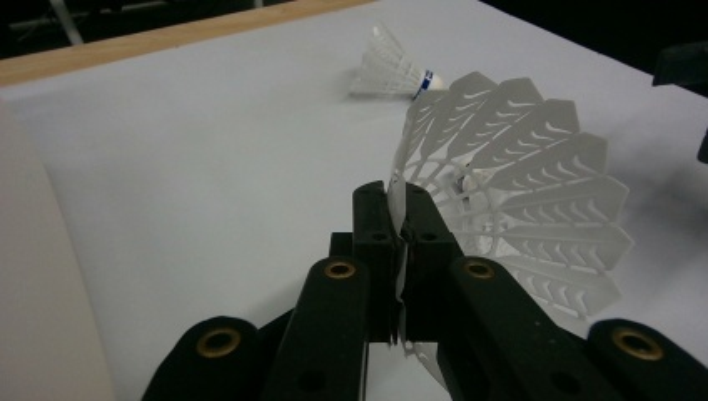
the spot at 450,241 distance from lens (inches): 3.1
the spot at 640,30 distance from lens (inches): 30.1
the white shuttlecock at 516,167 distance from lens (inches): 5.9
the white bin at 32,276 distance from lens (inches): 7.2
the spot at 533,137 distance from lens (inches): 5.4
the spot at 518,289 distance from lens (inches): 2.6
